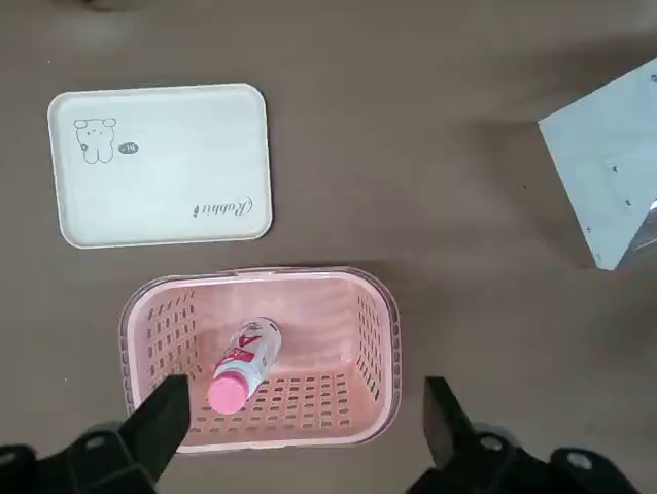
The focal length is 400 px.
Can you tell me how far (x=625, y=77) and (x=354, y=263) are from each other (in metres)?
0.38

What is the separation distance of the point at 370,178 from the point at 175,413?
49.4 cm

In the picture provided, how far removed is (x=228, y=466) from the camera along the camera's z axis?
61.3 centimetres

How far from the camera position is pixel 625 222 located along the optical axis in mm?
495

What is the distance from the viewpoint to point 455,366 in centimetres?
60.7

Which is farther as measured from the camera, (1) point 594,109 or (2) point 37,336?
(2) point 37,336

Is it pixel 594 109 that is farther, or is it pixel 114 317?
pixel 114 317

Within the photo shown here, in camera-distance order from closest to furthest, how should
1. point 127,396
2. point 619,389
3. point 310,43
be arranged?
point 127,396
point 310,43
point 619,389

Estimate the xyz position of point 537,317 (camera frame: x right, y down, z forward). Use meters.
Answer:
(0.318, 0.107, 0.603)

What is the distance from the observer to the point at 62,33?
566 mm

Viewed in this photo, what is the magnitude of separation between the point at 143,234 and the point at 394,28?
470 millimetres

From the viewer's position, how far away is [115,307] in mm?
592

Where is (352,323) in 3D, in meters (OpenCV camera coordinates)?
(0.036, 0.114, 0.594)

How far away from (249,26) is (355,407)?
53.7 cm

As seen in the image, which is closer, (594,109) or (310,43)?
(594,109)

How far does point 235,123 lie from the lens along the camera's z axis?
573mm

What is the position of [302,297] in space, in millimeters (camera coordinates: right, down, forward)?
(-39, 75, 593)

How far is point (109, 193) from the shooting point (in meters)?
0.58

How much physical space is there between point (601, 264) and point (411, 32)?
0.44m

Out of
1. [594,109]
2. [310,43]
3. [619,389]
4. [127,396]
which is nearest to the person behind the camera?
[127,396]

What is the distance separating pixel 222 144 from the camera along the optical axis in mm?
576

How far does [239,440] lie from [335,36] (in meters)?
0.54

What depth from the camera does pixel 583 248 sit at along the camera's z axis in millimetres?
597
